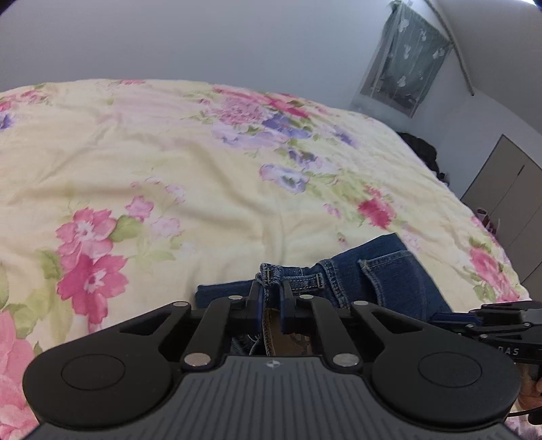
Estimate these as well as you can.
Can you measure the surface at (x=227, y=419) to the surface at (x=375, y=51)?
Close to 92.2 inches.
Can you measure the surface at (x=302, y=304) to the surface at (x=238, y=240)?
Close to 6.9 inches.
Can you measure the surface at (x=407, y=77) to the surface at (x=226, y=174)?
Close to 97.0 inches.
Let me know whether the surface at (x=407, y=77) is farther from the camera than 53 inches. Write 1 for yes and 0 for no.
1
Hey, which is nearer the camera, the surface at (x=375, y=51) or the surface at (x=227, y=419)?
That's the surface at (x=227, y=419).
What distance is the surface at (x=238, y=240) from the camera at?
10.7 inches from the camera.
